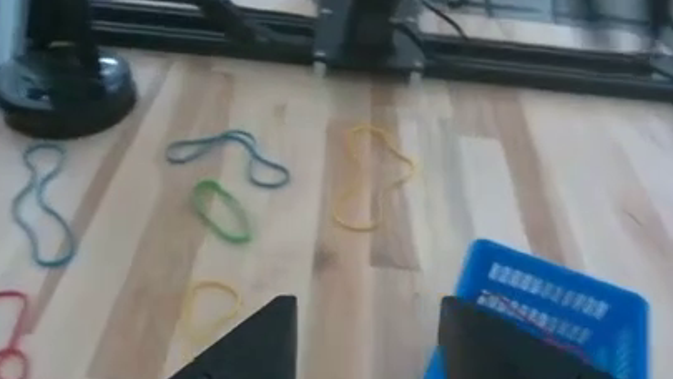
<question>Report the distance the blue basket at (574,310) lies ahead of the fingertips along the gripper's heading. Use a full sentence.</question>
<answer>In the pointing direction, the distance still to close between the jaws and the blue basket at (574,310) is 8.7 in.</answer>
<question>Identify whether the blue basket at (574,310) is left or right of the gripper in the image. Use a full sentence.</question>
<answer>Horizontally, the blue basket at (574,310) is offset from the gripper to the right.</answer>
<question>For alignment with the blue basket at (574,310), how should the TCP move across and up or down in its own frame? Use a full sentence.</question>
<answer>To line the gripper up with the blue basket at (574,310) in its own frame, it should move 6.3 in right and 4.9 in down.</answer>
